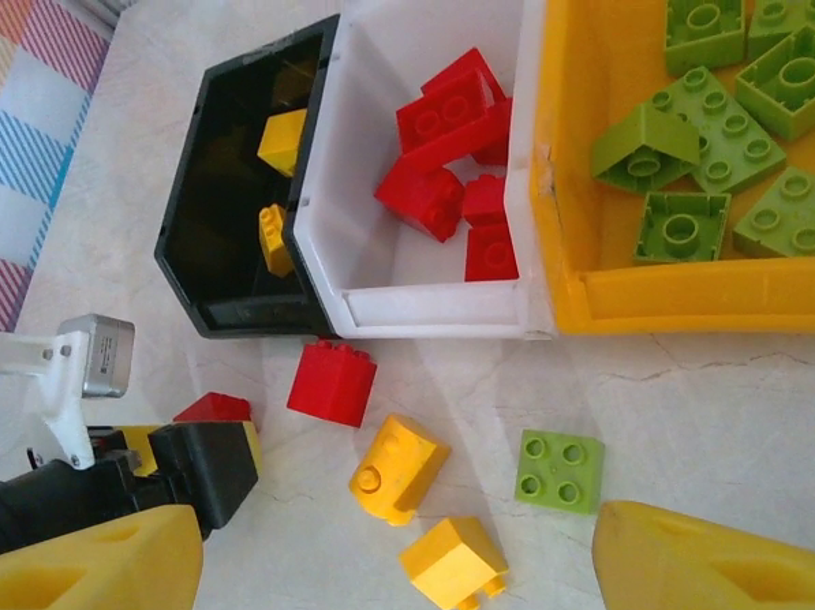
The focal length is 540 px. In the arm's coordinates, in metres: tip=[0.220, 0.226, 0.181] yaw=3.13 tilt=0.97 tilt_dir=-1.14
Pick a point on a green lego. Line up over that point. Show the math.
Green lego: at (557, 471)
Going straight down, the gripper lands at: (604, 537)
Gap right in the image ≈ -0.011 m
Gap up in the image ≈ 0.026 m
Image right, in the arm's axes = (cos(yaw), sin(yaw)) = (cos(3.13), sin(3.13)) = (-1.000, 0.012)
Image up, in the arm's axes = (-sin(yaw), cos(yaw)) = (-0.012, -1.000)
Move = gap right × image right + gap up × image up = -0.011 × (-1.000, 0.012) + 0.026 × (-0.012, -1.000) = (0.011, -0.026) m
New position = tip + move = (0.220, 0.226) + (0.011, -0.026) = (0.231, 0.200) m
Distance to move = √(0.011² + (-0.026)²) = 0.028 m
Already lined up (within 0.02 m)? 0.028 ≥ 0.02, so no
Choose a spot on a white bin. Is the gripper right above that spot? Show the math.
White bin: at (421, 307)
Going straight down, the gripper lands at: (604, 537)
Gap right in the image ≈ -0.061 m
Gap up in the image ≈ 0.105 m
Image right, in the arm's axes = (cos(yaw), sin(yaw)) = (cos(3.13), sin(3.13)) = (-1.000, 0.012)
Image up, in the arm's axes = (-sin(yaw), cos(yaw)) = (-0.012, -1.000)
Move = gap right × image right + gap up × image up = -0.061 × (-1.000, 0.012) + 0.105 × (-0.012, -1.000) = (0.060, -0.106) m
New position = tip + move = (0.220, 0.226) + (0.060, -0.106) = (0.280, 0.120) m
Distance to move = √(0.060² + (-0.106)²) = 0.122 m
Lined up (within 0.02 m)? 0.122 ≥ 0.02, so no
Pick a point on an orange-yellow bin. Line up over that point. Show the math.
Orange-yellow bin: at (694, 292)
Going straight down, the gripper lands at: (604, 537)
Gap right in the image ≈ 0.053 m
Gap up in the image ≈ 0.084 m
Image right, in the arm's axes = (cos(yaw), sin(yaw)) = (cos(3.13), sin(3.13)) = (-1.000, 0.012)
Image up, in the arm's axes = (-sin(yaw), cos(yaw)) = (-0.012, -1.000)
Move = gap right × image right + gap up × image up = 0.053 × (-1.000, 0.012) + 0.084 × (-0.012, -1.000) = (-0.054, -0.083) m
New position = tip + move = (0.220, 0.226) + (-0.054, -0.083) = (0.166, 0.143) m
Distance to move = √((-0.054)² + (-0.083)²) = 0.099 m
Already lined up (within 0.02 m)? 0.099 ≥ 0.02, so no
